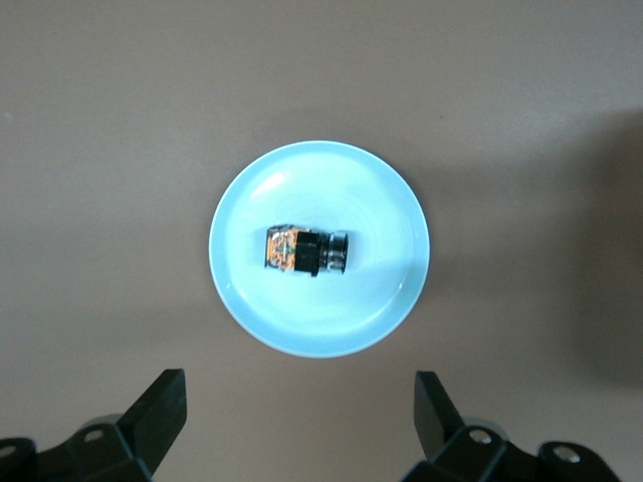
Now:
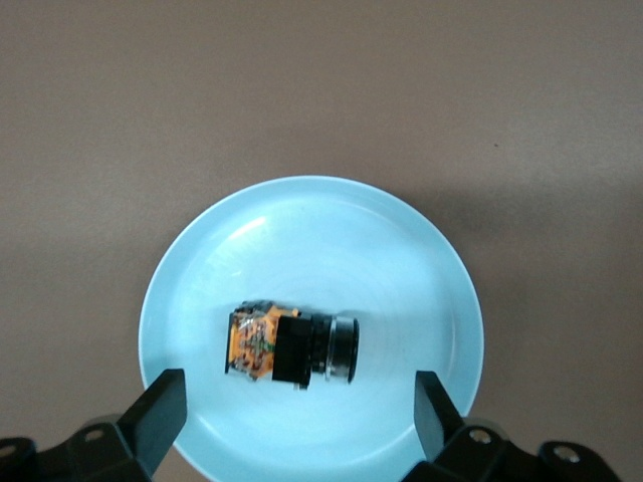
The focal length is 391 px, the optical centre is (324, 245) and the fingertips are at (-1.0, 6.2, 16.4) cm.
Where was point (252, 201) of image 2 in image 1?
[279, 158]
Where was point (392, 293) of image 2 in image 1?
[371, 219]
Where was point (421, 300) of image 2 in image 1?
[390, 224]
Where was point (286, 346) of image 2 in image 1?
[302, 250]
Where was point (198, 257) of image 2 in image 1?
[244, 197]
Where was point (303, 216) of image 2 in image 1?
[313, 168]
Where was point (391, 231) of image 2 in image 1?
[371, 177]
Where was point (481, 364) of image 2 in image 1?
[428, 264]
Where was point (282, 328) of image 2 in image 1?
[300, 239]
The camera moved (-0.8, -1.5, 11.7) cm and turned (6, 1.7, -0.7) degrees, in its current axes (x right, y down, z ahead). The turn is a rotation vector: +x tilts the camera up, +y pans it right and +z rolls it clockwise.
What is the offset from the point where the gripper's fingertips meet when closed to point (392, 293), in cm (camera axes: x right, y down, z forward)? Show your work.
Match in image 1: (371, 219)
Lens distortion: small
Without the rotation = (371, 219) rotated by (-6, -1.7, 0.7) degrees = (359, 261)
Disparity in x = 359 - 392 = -33 px
Pixels from centre = 359 - 324 = 35 px
Depth = (focal length * move right - pixels from centre * move ahead) / disparity = (391 * (-0.8) - 35 * 11.7) / (-33) = (-312.8 - 409.5) / (-33) = -722.3 / (-33) = 21.9 cm
Right of the camera = (x - centre x) * depth / focal length = (392 - 324) * 21.9 / 391 = 3.8 cm
Down from the camera = (y - centre y) * depth / focal length = (293 - 245) * 21.9 / 391 = 2.7 cm
Offset = (right, down, depth) - fingertips = (3.8, 2.7, 21.9) - (-1.0, 6.2, 16.4) = (4.8, -3.5, 5.5) cm
Would the fingertips close on that exact spot? no
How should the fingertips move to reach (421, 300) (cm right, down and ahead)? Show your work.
Match in image 1: (390, 224)
Lens distortion: small
Without the rotation = (390, 224) rotated by (-6, -1.7, 0.7) degrees = (378, 266)
Disparity in x = 378 - 421 = -43 px
Pixels from centre = 378 - 324 = 54 px
Depth = (focal length * move right - pixels from centre * move ahead) / disparity = (391 * (-0.8) - 54 * 11.7) / (-43) = (-312.8 - 631.8) / (-43) = -944.6 / (-43) = 22.0 cm
Right of the camera = (x - centre x) * depth / focal length = (421 - 324) * 22.0 / 391 = 5.5 cm
Down from the camera = (y - centre y) * depth / focal length = (300 - 245) * 22.0 / 391 = 3.1 cm
Offset = (right, down, depth) - fingertips = (5.5, 3.1, 22.0) - (-1.0, 6.2, 16.4) = (6.5, -3.1, 5.6) cm
Would the fingertips close on that exact spot? no
